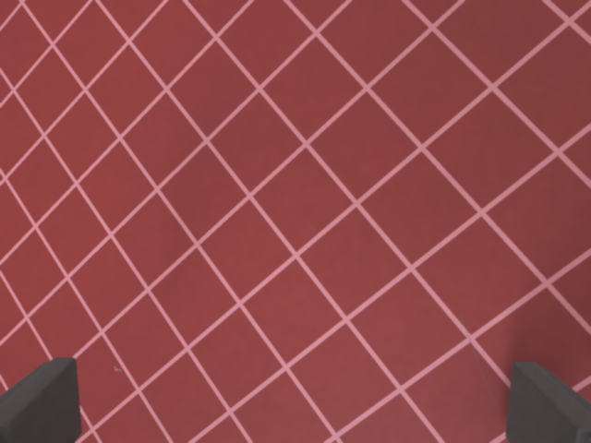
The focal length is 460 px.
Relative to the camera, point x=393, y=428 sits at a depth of 12.8 cm.
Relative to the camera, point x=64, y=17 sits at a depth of 16.9 cm.
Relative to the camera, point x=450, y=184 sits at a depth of 12.6 cm.
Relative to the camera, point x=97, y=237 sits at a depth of 16.1 cm.
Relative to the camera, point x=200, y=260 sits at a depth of 14.8 cm.
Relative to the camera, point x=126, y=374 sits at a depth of 15.5 cm.
